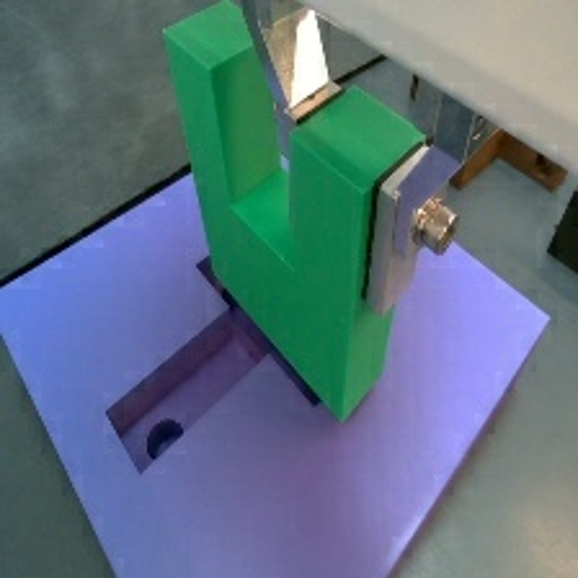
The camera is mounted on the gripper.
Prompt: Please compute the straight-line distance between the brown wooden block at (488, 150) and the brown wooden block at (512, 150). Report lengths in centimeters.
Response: Approximately 3.2 cm.

